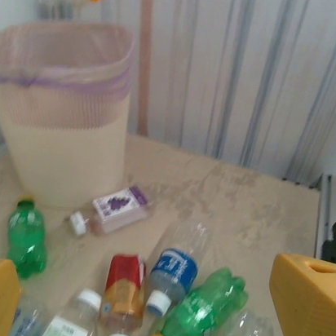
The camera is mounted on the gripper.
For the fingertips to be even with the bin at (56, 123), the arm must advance 411 mm.
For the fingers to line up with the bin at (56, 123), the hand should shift 136 mm left.
